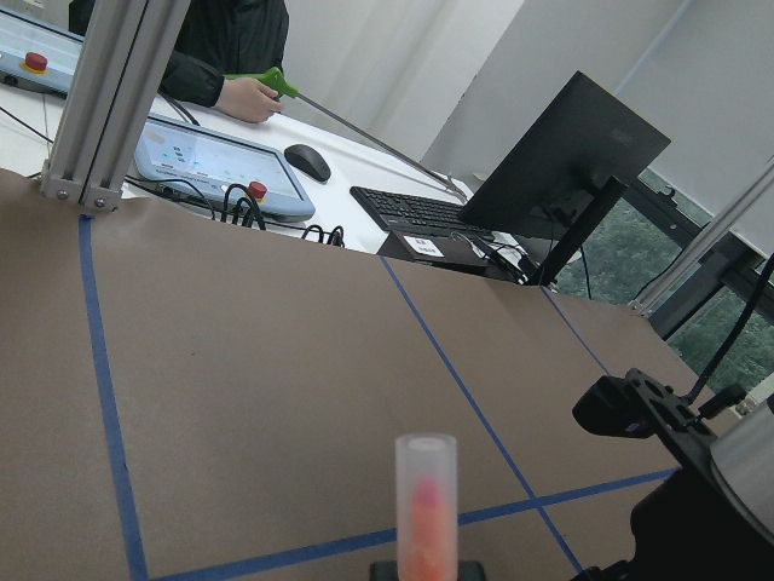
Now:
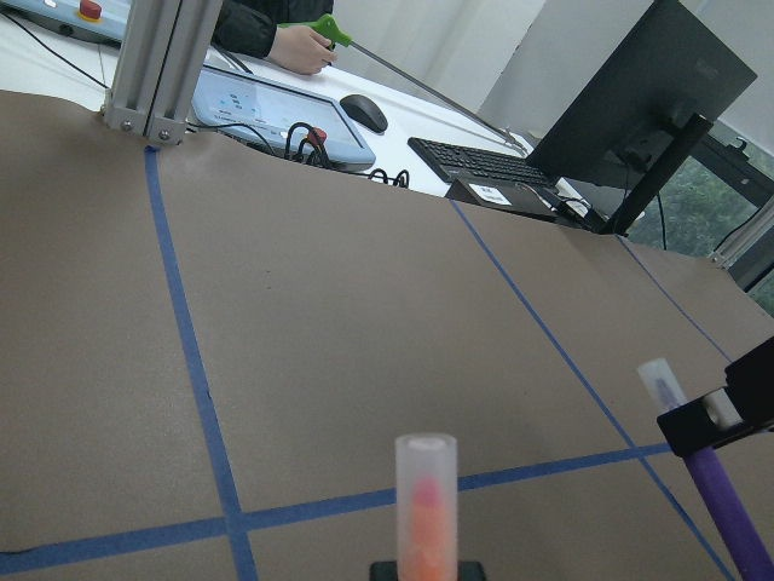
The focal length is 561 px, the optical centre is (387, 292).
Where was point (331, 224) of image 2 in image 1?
[260, 286]
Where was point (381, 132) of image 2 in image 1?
[324, 181]
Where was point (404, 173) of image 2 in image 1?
[339, 229]
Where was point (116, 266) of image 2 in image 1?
[43, 339]
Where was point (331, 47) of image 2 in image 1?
[278, 98]
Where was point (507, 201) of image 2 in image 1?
[440, 253]
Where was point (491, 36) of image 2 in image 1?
[439, 84]
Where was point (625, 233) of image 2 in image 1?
[554, 280]
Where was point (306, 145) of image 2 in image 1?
[243, 204]
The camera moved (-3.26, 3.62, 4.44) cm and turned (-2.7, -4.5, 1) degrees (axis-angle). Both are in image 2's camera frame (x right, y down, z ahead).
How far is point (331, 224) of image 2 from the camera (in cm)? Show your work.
Same point in image 1: (260, 286)
Lens distortion: small
Corrected for the turn = (260, 286) rotated by (2.7, 4.5, -1) degrees = (305, 262)
Shift in y = 262 - 224 = 38 px
Pixels from centre = 262 - 292 = -30 px
Depth = (focal length * move down - pixels from centre * move ahead) / shift = (561 * 3.62 - (-30) * 4.44) / 38 = (2030.82 - (-133.2)) / 38 = 2164.02 / 38 = 56.9 cm
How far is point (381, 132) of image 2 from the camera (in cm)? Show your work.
Same point in image 1: (324, 181)
Lens distortion: small
Corrected for the turn = (324, 181) rotated by (2.7, 4.5, -1) degrees = (366, 155)
Shift in y = 155 - 132 = 23 px
Pixels from centre = 155 - 292 = -137 px
Depth = (focal length * move down - pixels from centre * move ahead) / shift = (561 * 3.62 - (-137) * 4.44) / 23 = (2030.82 - (-608.28)) / 23 = 2639.1 / 23 = 114.7 cm
